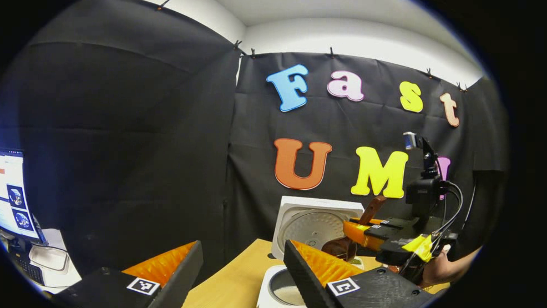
**Question:** What's the range from the camera to the spot at pixel (313, 183)?
**Answer:** Roughly 91 cm.

**Question:** I'd like to know which is nearer the camera: the spot at pixel (235, 178) or the spot at pixel (146, 244).
**Answer:** The spot at pixel (146, 244).

**Question:** ok so the spot at pixel (131, 188) and the spot at pixel (252, 230), which one is further away from the camera in this shot
**Answer:** The spot at pixel (252, 230).

**Question:** From where this photo was taken, how far away is the spot at pixel (217, 43)?
**Answer:** Roughly 82 cm.

**Question:** What's the camera's distance to the spot at pixel (340, 110)?
**Answer:** Roughly 93 cm.

